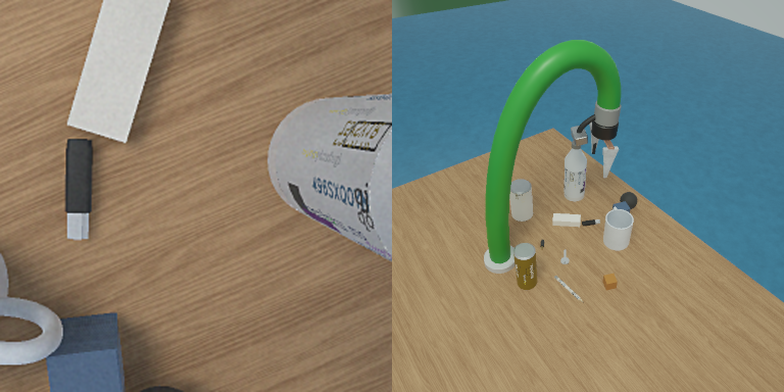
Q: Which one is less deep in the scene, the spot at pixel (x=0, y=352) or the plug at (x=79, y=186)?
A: The spot at pixel (x=0, y=352)
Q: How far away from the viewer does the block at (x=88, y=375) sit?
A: 26.6 cm
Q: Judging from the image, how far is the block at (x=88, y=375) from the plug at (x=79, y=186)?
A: 9.8 cm
